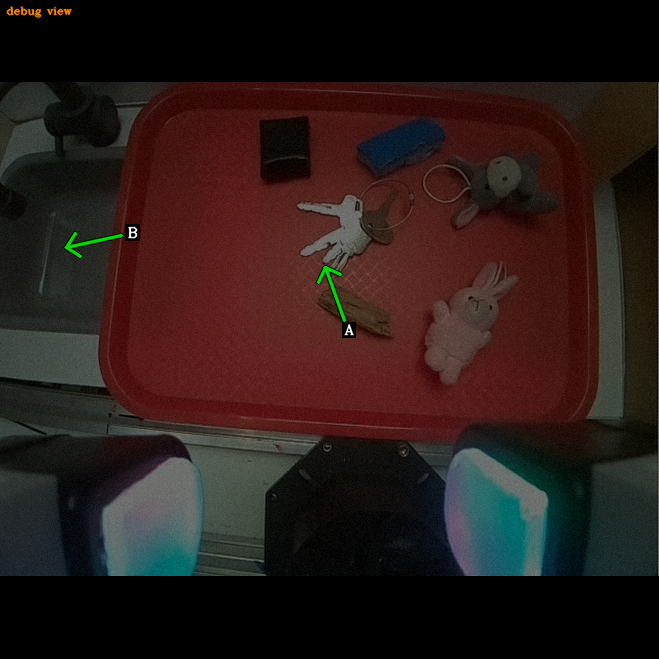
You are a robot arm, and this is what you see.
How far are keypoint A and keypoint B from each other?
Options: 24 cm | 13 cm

24 cm

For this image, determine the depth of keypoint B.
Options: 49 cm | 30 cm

30 cm

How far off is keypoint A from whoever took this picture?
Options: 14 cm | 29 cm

29 cm

